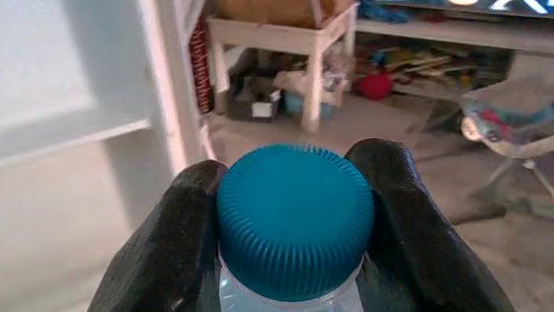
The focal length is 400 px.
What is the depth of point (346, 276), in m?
0.072
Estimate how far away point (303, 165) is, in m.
0.081
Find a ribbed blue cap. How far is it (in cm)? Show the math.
Pixel: (294, 204)
Edge pixels: (295, 146), (295, 300)
Apparent size = 300 - 146 = 154 px
Real size: about 3.1 cm
Distance = focal length * real size / apparent size = 400 * 3.1 / 154 = 8.1 cm
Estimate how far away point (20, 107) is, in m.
0.406
